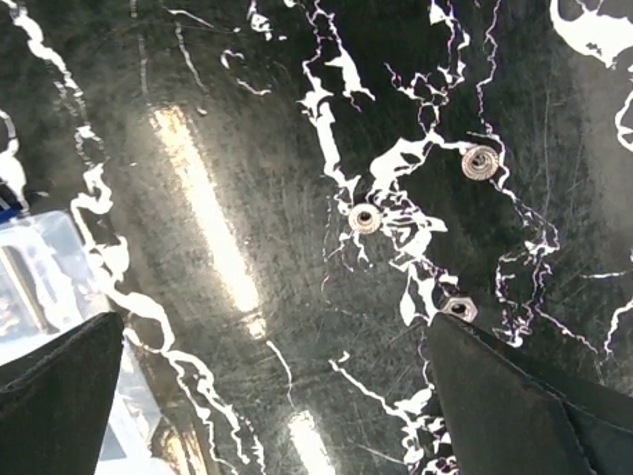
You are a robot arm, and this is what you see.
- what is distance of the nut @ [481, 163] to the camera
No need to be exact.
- 21 cm
